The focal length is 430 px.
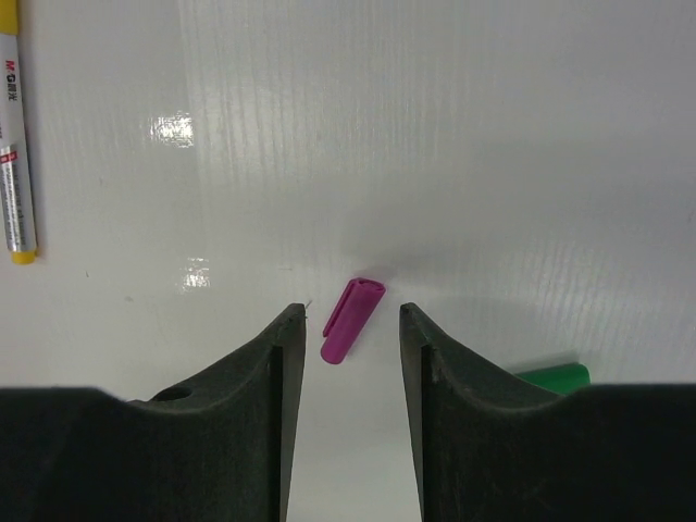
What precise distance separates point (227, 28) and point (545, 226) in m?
0.134

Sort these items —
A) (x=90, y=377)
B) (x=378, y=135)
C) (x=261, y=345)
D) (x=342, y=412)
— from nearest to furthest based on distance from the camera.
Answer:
(x=261, y=345)
(x=378, y=135)
(x=342, y=412)
(x=90, y=377)

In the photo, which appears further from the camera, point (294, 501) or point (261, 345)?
point (294, 501)

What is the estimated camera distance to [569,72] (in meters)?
0.135

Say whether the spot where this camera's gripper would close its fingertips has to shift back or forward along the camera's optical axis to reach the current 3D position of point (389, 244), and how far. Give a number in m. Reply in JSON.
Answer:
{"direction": "forward", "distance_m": 0.018}

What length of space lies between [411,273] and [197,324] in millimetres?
104

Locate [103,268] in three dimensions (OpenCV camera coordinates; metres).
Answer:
(-0.119, 0.001, 0.200)

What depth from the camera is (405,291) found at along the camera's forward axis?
0.174 meters

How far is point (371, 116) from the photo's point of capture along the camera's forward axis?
152 mm

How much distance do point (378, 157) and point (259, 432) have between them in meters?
0.109

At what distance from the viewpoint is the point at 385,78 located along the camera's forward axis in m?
0.147

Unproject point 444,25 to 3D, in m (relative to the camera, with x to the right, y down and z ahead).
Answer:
(0.029, -0.078, 0.137)

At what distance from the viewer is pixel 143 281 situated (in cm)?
19.8

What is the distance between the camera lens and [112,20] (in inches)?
6.21

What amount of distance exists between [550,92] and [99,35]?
166 mm

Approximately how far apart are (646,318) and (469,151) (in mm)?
92

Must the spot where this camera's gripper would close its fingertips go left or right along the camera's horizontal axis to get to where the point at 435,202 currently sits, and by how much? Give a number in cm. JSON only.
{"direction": "right", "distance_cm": 3.1}

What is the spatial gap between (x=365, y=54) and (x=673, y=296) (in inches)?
5.51

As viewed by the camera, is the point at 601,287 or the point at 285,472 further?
the point at 601,287

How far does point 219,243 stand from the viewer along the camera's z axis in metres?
0.183

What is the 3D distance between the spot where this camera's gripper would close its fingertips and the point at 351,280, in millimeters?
26

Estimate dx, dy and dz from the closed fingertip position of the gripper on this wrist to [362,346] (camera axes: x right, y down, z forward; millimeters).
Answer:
(4, 19, 37)

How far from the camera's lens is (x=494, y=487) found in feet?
0.188

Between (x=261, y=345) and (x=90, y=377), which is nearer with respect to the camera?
(x=261, y=345)

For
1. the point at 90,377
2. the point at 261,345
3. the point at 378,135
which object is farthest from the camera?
the point at 90,377

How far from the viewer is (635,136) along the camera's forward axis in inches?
5.43

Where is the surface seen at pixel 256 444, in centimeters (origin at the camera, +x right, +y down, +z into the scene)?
(-1.7, 3.1, 7.5)
